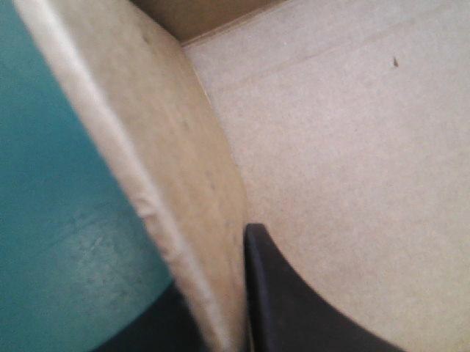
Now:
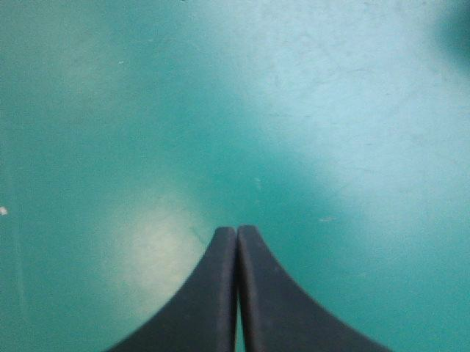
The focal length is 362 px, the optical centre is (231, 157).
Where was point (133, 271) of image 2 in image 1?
out of view
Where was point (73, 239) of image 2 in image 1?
out of view
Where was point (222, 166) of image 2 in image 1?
out of view
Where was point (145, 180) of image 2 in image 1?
out of view
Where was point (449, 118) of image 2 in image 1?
out of view
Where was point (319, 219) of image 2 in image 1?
out of view
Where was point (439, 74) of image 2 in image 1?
out of view
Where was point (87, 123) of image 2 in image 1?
out of view
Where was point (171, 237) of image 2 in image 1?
out of view
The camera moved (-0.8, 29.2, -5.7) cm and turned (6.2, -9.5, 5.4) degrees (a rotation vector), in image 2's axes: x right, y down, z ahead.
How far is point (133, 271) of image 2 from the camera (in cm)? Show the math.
In image 1: out of view, so can't triangulate
Depth by eye ≈ 25.1 cm
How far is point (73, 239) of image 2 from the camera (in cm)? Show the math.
In image 1: out of view, so can't triangulate
Depth by eye ≈ 25.9 cm
